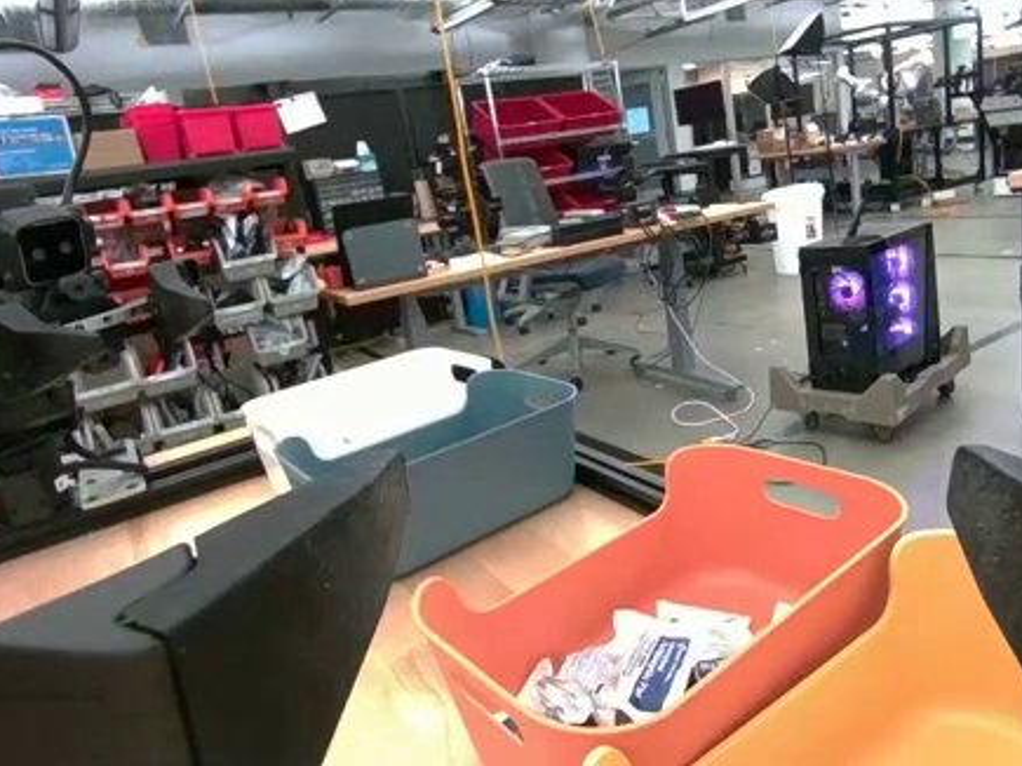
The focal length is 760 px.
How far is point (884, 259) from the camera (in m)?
2.28
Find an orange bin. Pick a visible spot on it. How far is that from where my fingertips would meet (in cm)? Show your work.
Where the fingertips would meet: at (675, 476), depth ≈ 10.9 cm
Orange bin: at (731, 553), depth ≈ 44.0 cm
Forward = object depth - fingertip depth = 44.0 - 10.9 = 33.1 cm
Right of the fingertips ≈ 6.5 cm
Down from the fingertips ≈ 10.1 cm
Straight-line distance = √(forward² + right² + down²) = √(33.1² + 6.5² + 10.1²) = 35.2 cm
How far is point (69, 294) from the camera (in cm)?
53.3
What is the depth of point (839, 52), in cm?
493.5
